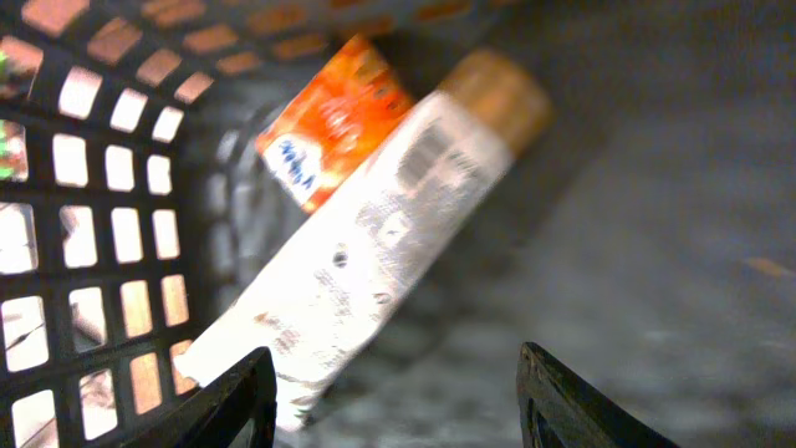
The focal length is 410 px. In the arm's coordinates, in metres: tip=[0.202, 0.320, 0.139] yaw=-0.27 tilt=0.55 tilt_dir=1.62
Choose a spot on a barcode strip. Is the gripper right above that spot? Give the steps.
Barcode strip: at (432, 143)
Going straight down, the gripper lands at: (439, 302)
Gap right in the picture ~ 0.001 m
Gap up in the picture ~ 0.072 m
Picture right, in the arm's axes = (cos(yaw), sin(yaw)) = (cos(-0.27), sin(-0.27)) = (0.964, -0.267)
Picture up, in the arm's axes = (-sin(yaw), cos(yaw)) = (0.267, 0.964)
Move = gap right * picture right + gap up * picture up = 0.001 * (0.964, -0.267) + 0.072 * (0.267, 0.964) = (0.020, 0.069) m
Goal = tip + move = (0.202, 0.320) + (0.020, 0.069) = (0.222, 0.389) m
Length of the move = sqrt(0.020**2 + 0.069**2) = 0.072 m
Lined up (within 0.02 m)? 0.072 >= 0.02, so no
